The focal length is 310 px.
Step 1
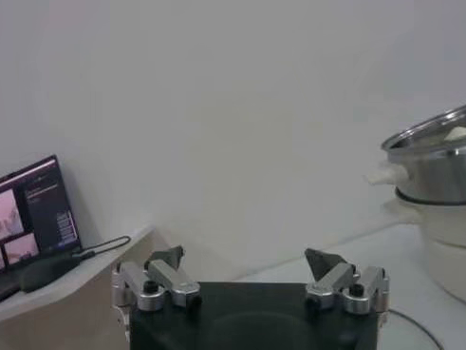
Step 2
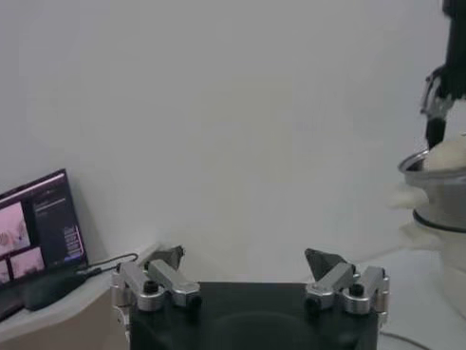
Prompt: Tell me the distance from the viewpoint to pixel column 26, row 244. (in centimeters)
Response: Around 83.5 centimeters

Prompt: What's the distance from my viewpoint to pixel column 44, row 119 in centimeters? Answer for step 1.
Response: Around 82.9 centimeters

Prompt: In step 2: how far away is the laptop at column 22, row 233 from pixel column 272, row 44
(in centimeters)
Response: Around 81.4 centimeters

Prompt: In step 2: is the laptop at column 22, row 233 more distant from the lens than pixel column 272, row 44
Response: Yep

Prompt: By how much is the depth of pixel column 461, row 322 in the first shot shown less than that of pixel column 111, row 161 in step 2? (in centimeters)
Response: 42.5 centimeters

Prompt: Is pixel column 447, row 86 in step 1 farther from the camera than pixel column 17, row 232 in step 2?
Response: Nope

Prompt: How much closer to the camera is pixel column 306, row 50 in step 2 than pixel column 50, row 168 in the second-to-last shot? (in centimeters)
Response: 11.7 centimeters

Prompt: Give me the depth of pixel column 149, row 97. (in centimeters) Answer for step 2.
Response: Around 77.7 centimeters

